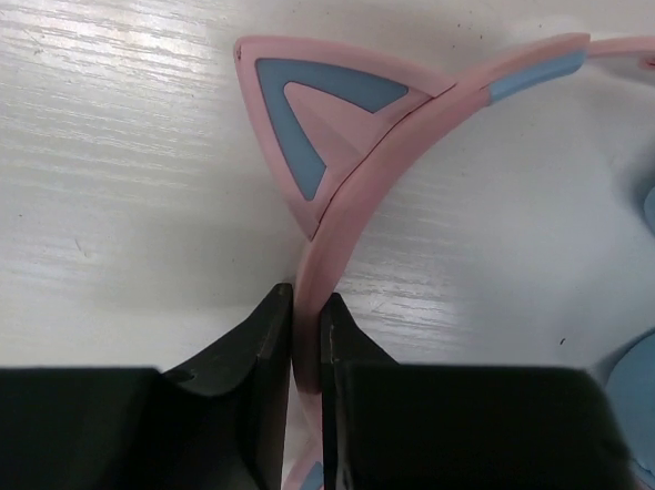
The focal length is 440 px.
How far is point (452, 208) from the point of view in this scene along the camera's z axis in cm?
14.8

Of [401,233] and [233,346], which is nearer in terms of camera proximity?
[233,346]

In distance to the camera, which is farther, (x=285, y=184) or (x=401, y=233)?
(x=401, y=233)

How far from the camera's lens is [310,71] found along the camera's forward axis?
0.367 ft

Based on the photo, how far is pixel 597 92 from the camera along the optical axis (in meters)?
0.14

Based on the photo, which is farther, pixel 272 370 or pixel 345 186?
pixel 345 186

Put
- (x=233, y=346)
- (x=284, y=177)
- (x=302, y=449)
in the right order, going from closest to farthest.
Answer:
(x=233, y=346) → (x=284, y=177) → (x=302, y=449)

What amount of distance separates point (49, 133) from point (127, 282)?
5.0 centimetres

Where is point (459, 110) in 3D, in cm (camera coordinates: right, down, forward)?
(3.5, -3.6, 11.5)

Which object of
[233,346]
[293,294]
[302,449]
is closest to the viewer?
[233,346]

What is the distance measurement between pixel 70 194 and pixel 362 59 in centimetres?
9.3

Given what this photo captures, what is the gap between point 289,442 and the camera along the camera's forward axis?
0.16m

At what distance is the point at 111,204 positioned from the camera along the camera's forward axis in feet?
0.43

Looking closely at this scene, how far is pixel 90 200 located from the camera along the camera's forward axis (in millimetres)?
130

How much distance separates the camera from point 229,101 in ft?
0.41

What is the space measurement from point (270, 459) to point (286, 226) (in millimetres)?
72

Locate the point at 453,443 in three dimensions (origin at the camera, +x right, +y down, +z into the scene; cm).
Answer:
(0.9, 1.4, 3.0)

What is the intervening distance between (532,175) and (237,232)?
0.332 feet

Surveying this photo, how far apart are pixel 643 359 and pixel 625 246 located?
0.167 ft

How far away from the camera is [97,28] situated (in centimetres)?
11.5

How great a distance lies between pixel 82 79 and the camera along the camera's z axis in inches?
4.67

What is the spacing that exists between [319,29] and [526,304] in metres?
0.12

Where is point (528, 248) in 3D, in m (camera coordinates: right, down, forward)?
(0.073, 0.001, 0.158)
